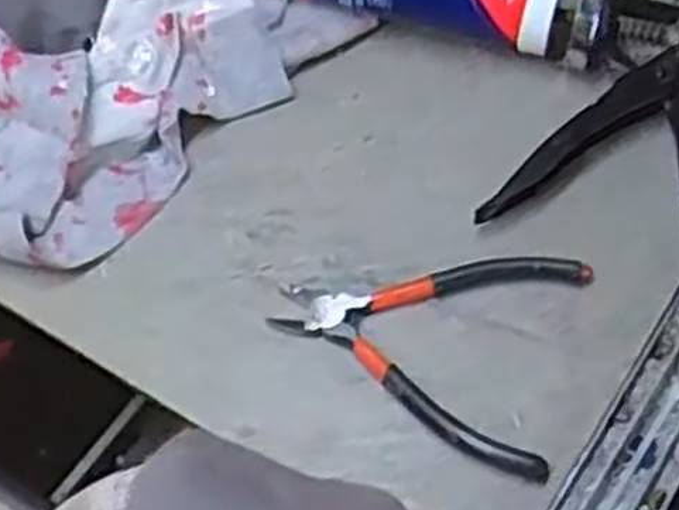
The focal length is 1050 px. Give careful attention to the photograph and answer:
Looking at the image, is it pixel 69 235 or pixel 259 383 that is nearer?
pixel 259 383

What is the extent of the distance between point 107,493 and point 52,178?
0.355 meters

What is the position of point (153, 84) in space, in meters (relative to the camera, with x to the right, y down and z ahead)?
(-0.100, -0.092, 0.576)

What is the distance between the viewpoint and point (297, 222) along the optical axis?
0.555 metres

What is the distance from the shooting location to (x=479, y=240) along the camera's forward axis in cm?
53.4

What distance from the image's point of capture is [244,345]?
0.513 metres

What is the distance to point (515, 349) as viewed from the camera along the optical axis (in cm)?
49.9

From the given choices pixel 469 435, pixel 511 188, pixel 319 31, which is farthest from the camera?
pixel 319 31

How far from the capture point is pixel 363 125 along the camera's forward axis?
591mm

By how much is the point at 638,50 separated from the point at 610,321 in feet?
0.528

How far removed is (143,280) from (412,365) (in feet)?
0.486

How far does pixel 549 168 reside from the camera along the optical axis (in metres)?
0.537

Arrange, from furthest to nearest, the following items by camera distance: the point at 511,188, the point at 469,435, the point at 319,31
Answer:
1. the point at 319,31
2. the point at 511,188
3. the point at 469,435

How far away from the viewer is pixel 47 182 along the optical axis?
1.831ft

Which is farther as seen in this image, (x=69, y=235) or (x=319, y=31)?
(x=319, y=31)

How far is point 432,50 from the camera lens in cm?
61.8

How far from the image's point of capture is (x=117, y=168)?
22.91 inches

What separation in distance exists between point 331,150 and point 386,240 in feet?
0.226

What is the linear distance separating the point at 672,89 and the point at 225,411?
0.288 m

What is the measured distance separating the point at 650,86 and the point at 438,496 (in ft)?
0.812

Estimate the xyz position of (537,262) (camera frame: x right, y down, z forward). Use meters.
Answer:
(0.097, 0.004, 0.508)

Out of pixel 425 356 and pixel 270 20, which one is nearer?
pixel 425 356

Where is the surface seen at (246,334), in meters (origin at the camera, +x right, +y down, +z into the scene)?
(-0.045, 0.039, 0.518)
